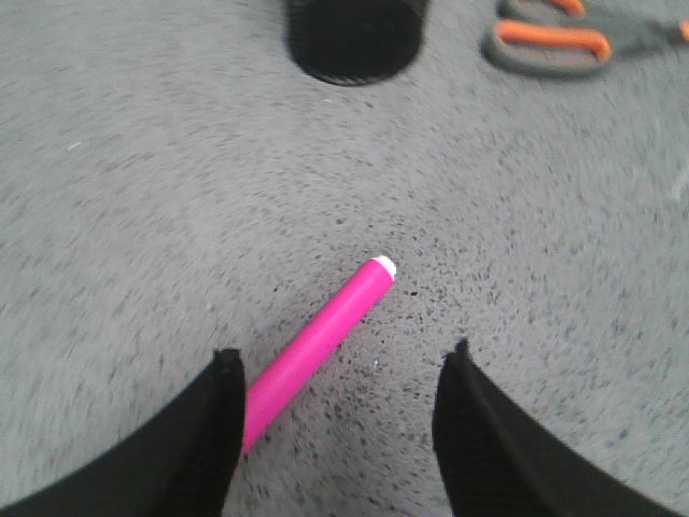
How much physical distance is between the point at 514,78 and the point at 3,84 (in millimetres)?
284

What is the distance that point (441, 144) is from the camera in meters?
0.275

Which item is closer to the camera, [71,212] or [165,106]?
[71,212]

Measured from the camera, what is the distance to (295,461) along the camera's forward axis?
0.207 m

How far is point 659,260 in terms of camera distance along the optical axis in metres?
0.243

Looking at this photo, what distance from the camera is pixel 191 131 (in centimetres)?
28.2

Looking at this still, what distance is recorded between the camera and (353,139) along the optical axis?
278 millimetres

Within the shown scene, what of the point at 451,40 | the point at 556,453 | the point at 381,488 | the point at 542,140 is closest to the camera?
the point at 556,453

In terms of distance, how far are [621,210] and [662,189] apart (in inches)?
1.00

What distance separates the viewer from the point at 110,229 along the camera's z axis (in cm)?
25.5

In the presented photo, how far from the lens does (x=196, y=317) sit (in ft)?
0.770

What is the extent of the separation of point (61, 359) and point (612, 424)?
0.742 ft

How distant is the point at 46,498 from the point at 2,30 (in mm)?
346

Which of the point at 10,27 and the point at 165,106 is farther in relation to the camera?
the point at 10,27

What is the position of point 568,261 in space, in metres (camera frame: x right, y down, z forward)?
(0.102, 0.011, 0.244)

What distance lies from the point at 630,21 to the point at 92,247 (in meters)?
0.316

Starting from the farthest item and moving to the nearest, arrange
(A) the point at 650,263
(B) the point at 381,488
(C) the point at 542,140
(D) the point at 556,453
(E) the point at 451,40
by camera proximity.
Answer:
(E) the point at 451,40 > (C) the point at 542,140 > (A) the point at 650,263 > (B) the point at 381,488 > (D) the point at 556,453

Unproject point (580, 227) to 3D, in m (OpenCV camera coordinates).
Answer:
(0.111, -0.004, 0.252)

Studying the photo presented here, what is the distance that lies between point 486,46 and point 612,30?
7.0cm

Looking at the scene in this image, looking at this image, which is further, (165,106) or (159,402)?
(165,106)

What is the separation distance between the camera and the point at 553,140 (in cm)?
27.5

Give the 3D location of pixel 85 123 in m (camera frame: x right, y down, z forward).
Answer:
(-0.138, -0.061, 0.286)

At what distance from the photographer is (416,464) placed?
0.205 meters
